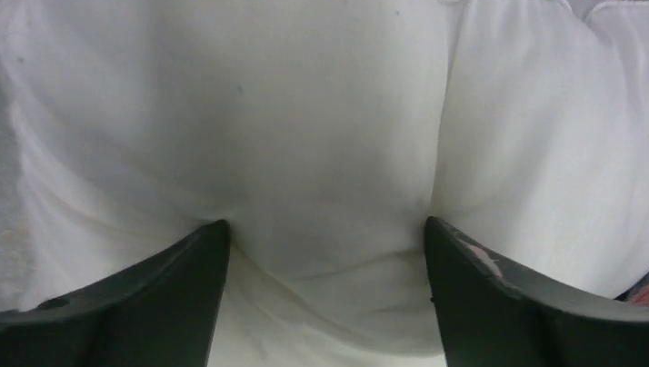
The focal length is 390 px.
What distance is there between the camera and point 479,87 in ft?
0.46

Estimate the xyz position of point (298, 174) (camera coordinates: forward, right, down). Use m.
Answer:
(0.136, -0.009, -0.003)

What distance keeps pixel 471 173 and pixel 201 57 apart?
0.337 feet

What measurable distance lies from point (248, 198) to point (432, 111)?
0.234 feet

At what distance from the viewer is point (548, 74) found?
14.4 centimetres

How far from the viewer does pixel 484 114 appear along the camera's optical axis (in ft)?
0.47

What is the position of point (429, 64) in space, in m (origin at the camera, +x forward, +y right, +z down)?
(0.133, 0.036, -0.041)

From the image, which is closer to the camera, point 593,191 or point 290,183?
point 290,183

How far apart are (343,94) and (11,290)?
0.954ft

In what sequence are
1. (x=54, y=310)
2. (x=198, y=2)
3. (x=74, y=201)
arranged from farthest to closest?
1. (x=74, y=201)
2. (x=198, y=2)
3. (x=54, y=310)

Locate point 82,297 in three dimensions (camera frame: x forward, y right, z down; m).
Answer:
(0.080, -0.049, 0.023)

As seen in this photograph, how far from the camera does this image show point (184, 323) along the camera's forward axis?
102mm

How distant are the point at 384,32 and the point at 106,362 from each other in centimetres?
11.5

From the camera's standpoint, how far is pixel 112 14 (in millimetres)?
124

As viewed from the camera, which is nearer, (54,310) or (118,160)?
(54,310)

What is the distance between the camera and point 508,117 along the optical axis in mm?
144

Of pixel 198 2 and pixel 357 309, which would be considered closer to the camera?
pixel 198 2

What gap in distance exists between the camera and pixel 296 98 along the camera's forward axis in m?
0.13

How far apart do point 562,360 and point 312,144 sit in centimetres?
9.3

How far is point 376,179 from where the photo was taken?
0.14 metres

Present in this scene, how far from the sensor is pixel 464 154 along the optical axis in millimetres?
145

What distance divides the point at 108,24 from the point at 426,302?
0.15m

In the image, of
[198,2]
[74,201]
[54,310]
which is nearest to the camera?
[54,310]
